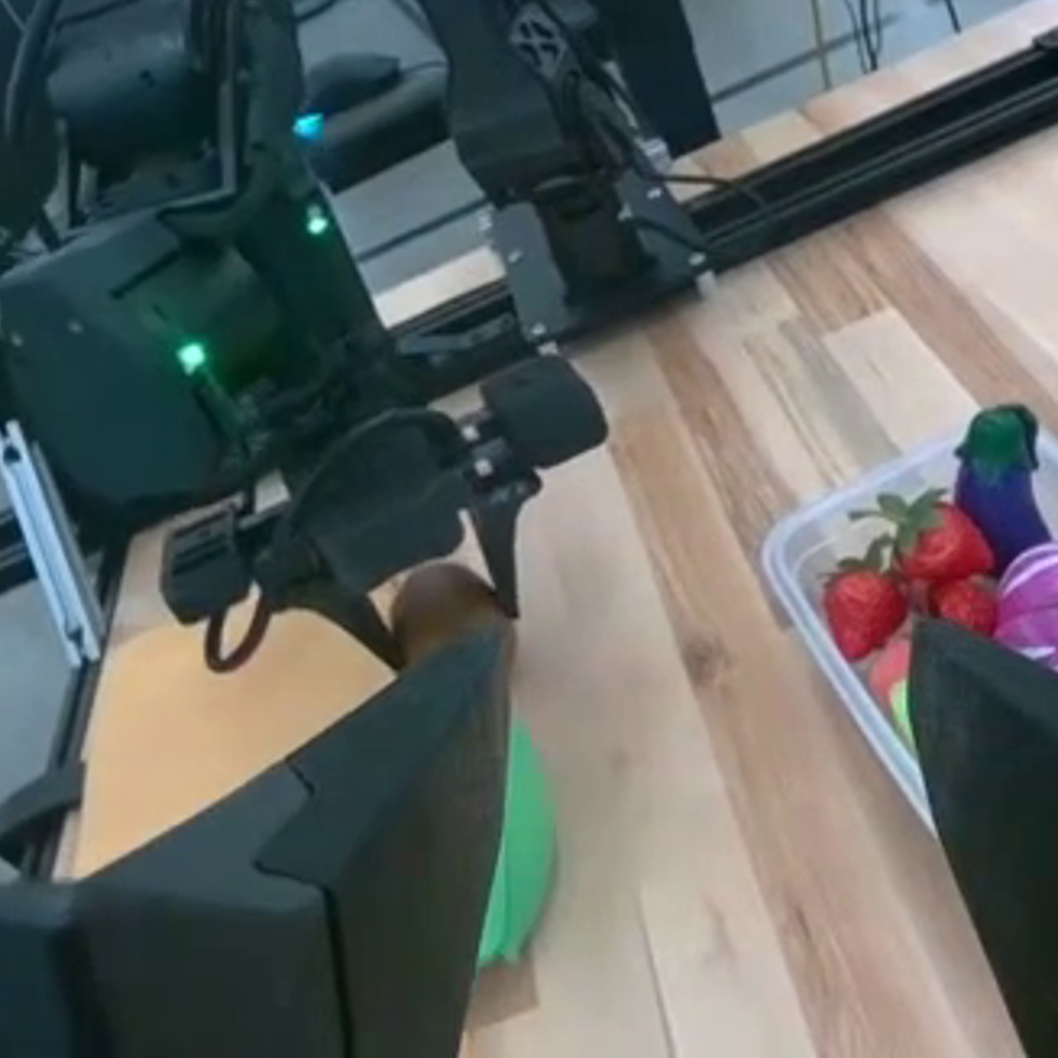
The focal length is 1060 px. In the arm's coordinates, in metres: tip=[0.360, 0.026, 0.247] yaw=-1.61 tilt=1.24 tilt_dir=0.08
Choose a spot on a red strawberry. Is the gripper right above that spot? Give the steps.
Red strawberry: at (972, 593)
Spot straight below the gripper: below the picture
Offset right in the picture ≈ 0.052 m
Offset up in the picture ≈ 0.199 m
Picture right, in the arm's axes = (cos(yaw), sin(yaw)) = (cos(-1.61), sin(-1.61)) = (-0.039, -0.999)
Picture up, in the arm's axes = (-sin(yaw), cos(yaw)) = (0.999, -0.039)
Move = offset right × picture right + offset up × picture up = 0.052 × (-0.039, -0.999) + 0.199 × (0.999, -0.039) = (0.197, -0.060) m
New position = tip + move = (0.360, 0.026) + (0.197, -0.060) = (0.557, -0.034) m
Length of the move = √(0.197² + (-0.060)²) = 0.206 m
Lined up (within 0.02 m)? 0.206 ≥ 0.02, so no
